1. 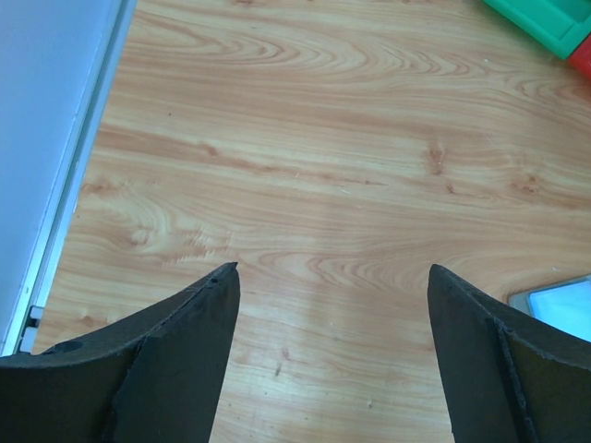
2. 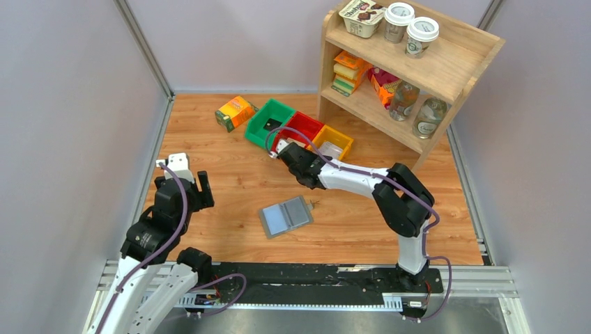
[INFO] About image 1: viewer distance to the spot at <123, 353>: 71 millimetres.
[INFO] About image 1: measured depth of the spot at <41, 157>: 401 millimetres.
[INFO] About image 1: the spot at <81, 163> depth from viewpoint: 406 millimetres.
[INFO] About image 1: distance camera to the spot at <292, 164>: 375 millimetres.
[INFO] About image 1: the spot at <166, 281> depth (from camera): 365 millimetres.
